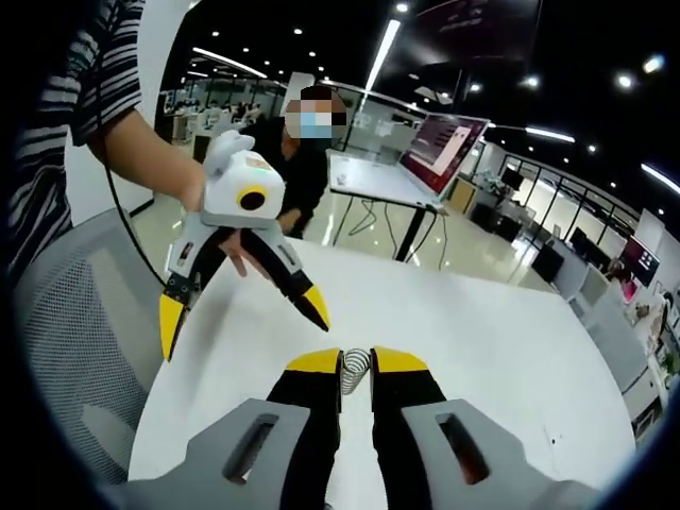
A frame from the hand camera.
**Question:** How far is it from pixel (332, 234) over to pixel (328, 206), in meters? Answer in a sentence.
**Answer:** It's about 0.72 metres.

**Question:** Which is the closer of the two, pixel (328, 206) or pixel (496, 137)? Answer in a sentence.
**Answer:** That's pixel (328, 206).

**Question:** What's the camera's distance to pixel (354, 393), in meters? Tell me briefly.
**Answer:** 0.23 metres from the camera.

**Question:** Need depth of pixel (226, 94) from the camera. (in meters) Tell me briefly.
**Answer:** 3.74 metres, roughly.

